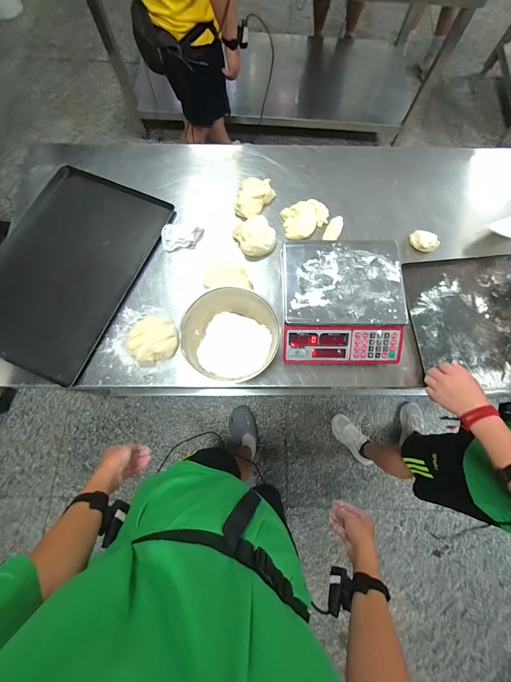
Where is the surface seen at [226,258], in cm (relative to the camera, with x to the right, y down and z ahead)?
(-9.2, -26.4, 90.3)

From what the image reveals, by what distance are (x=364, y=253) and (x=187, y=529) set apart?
2.259 ft

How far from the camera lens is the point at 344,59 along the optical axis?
1.93m

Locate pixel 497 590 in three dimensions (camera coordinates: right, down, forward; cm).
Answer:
(105.7, 108.4, 122.7)

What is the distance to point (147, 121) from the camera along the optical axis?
5.665ft

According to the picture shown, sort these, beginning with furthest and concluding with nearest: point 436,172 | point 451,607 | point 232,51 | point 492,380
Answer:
point 451,607
point 232,51
point 436,172
point 492,380

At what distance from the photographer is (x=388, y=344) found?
69.7cm

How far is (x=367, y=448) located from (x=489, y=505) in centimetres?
63.2

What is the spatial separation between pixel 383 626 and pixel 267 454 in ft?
3.17

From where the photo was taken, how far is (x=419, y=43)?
187.9 centimetres

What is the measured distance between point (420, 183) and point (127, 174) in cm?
92.4

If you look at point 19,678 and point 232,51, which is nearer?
point 19,678

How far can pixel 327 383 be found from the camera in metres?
0.74

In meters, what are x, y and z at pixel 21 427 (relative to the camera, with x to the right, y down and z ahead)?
(-1.112, 0.409, 1.339)

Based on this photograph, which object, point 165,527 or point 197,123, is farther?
point 197,123

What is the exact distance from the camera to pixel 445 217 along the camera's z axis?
85.3 cm

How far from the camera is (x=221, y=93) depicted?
3.818 ft

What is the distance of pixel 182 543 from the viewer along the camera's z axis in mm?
399

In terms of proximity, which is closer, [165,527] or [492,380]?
[165,527]

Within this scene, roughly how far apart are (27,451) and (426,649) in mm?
1942

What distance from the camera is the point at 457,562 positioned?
1.26 m

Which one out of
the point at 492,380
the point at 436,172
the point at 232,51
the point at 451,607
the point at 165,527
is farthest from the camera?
the point at 451,607

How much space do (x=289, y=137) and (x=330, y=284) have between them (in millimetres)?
1637
